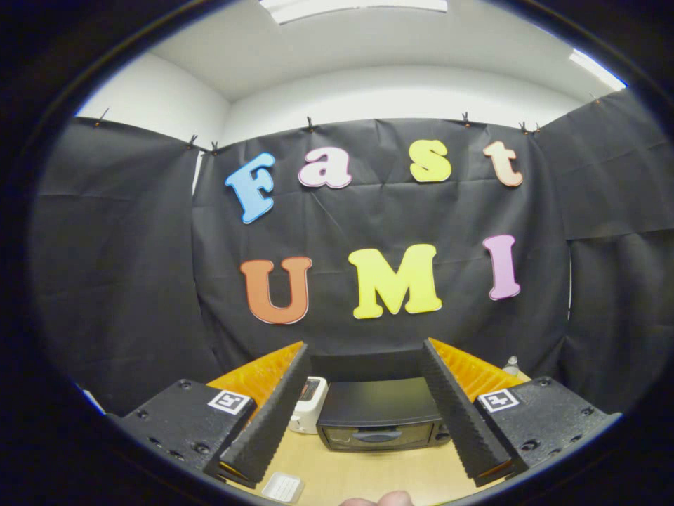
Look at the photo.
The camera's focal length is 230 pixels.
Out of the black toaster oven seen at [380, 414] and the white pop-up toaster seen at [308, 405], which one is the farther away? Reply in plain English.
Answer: For the black toaster oven seen at [380, 414] versus the white pop-up toaster seen at [308, 405], the deeper object is the white pop-up toaster.
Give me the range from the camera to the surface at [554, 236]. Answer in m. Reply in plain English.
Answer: The surface at [554, 236] lies at roughly 0.706 meters from the camera.
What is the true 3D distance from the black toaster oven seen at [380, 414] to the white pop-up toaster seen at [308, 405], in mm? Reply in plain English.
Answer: The Euclidean distance from the black toaster oven seen at [380, 414] to the white pop-up toaster seen at [308, 405] measures 205 millimeters.
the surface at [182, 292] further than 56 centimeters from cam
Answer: Yes
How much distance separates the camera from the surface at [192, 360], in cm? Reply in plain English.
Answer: The camera is separated from the surface at [192, 360] by 73.2 centimeters.
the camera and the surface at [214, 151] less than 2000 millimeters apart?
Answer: Yes
